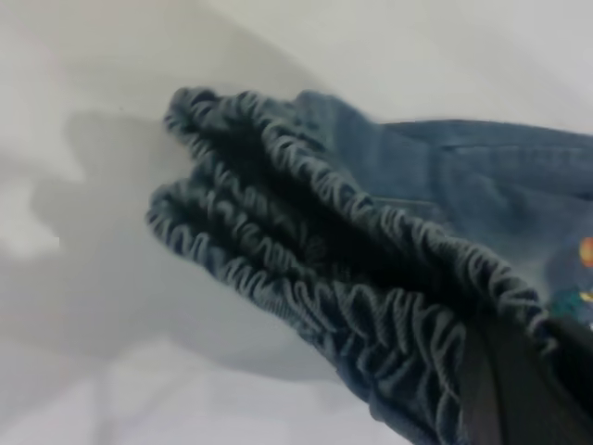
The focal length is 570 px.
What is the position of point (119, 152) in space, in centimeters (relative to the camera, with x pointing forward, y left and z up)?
(23.2, 7.5, 3.1)

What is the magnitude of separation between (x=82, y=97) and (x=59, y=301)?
8.1 centimetres

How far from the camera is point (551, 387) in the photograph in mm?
96

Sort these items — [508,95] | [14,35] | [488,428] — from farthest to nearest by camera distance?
[508,95] > [14,35] > [488,428]

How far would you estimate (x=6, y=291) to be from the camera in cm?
22.1

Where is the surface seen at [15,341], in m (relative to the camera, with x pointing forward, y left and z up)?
(0.221, 0.111, -0.043)

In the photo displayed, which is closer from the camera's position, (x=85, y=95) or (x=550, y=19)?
(x=85, y=95)

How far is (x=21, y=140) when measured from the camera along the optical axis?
21.6 centimetres

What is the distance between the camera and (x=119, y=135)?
9.09 inches

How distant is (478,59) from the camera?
1.048 ft

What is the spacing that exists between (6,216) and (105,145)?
46 millimetres

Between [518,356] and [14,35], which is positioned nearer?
[518,356]

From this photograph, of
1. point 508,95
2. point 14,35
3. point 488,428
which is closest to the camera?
point 488,428

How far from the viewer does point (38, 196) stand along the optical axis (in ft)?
0.729

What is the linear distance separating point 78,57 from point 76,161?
0.133 ft

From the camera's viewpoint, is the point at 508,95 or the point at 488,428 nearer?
the point at 488,428

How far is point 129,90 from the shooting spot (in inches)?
9.13

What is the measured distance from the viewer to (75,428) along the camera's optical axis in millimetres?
227

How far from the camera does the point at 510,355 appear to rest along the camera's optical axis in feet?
0.347

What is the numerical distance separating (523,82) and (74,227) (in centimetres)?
25.8

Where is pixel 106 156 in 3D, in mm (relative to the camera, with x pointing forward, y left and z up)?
(230, 79, 29)

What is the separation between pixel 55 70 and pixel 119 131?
3.2cm

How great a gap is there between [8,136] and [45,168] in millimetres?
17
